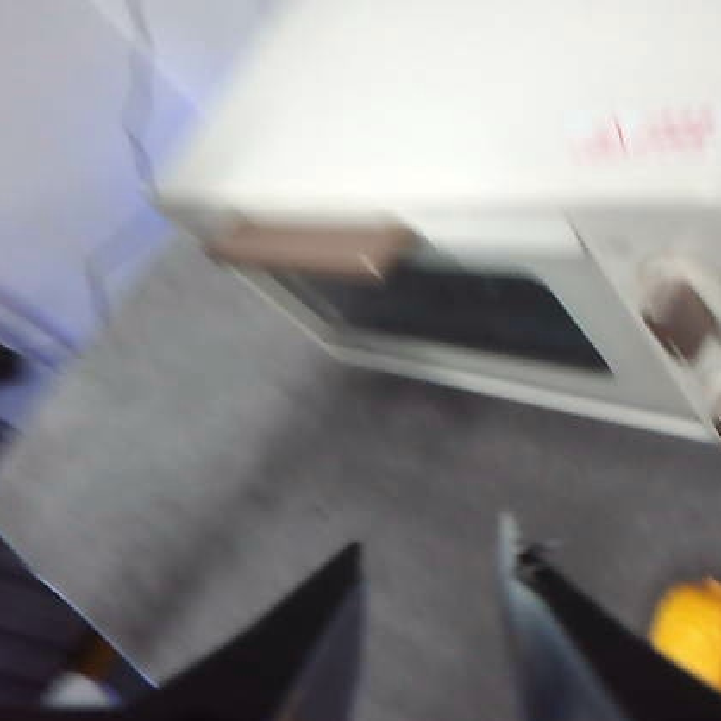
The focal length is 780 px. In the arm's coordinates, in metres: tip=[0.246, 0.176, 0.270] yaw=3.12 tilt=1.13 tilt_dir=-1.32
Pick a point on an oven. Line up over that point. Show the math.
Oven: at (564, 226)
Going straight down, the gripper lands: below the image
Gap right in the image ≈ 0.015 m
Gap up in the image ≈ 0.153 m
Image right, in the arm's axes = (cos(yaw), sin(yaw)) = (cos(3.12), sin(3.12)) = (-1.000, 0.022)
Image up, in the arm's axes = (-sin(yaw), cos(yaw)) = (-0.022, -1.000)
Move = gap right * image right + gap up * image up = 0.015 * (-1.000, 0.022) + 0.153 * (-0.022, -1.000) = (-0.018, -0.153) m
Goal = tip + move = (0.246, 0.176) + (-0.018, -0.153) = (0.228, 0.023) m
Distance to move = sqrt((-0.018)^2 + (-0.153)^2) = 0.154 m
Lined up to begin with (within 0.02 m)? 0.154 >= 0.02, so no
